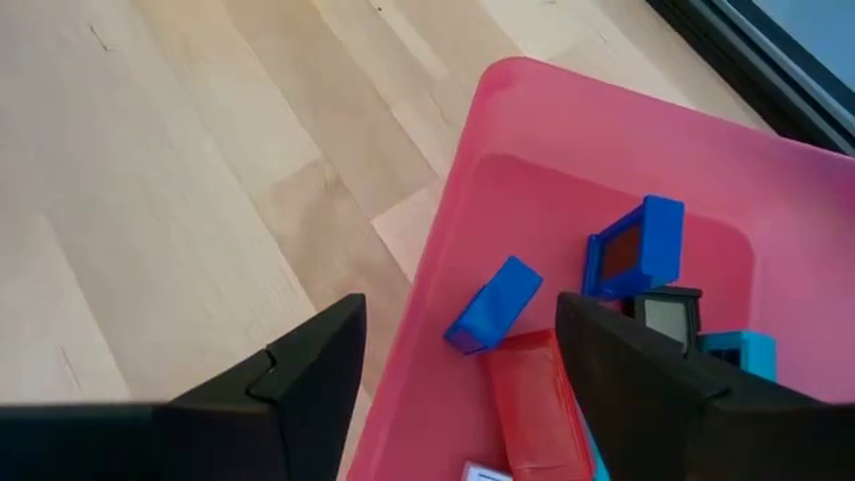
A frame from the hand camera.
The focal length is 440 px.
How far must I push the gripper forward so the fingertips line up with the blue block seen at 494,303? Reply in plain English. 4.9 centimeters more.
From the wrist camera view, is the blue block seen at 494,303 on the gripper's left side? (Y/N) N
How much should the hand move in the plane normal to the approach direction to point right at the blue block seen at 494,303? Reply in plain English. You'd move 1.5 centimeters to the right and 2.5 centimeters down.
